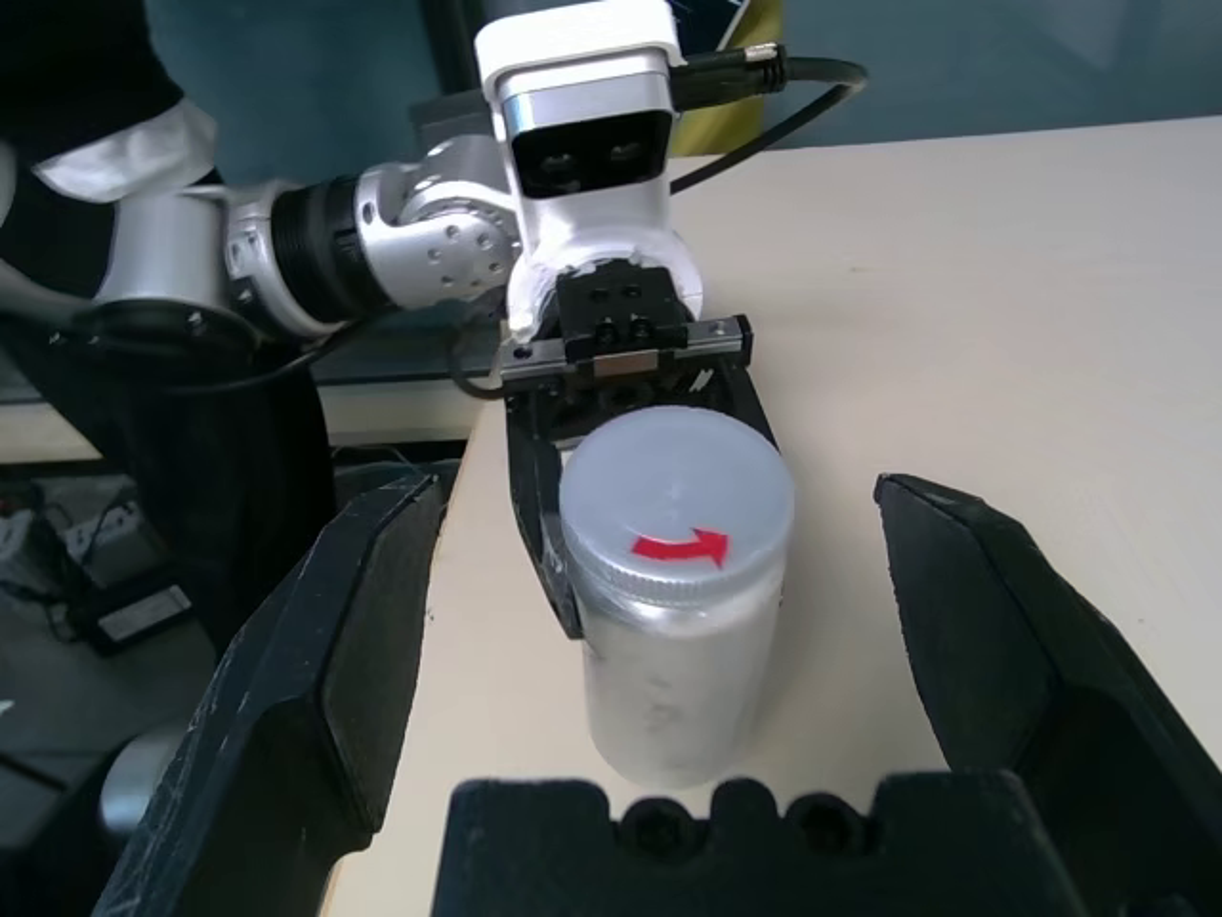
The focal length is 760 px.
<question>Quick check: width of the grey cap?</question>
<answer>My estimate is 4.7 centimeters.</answer>
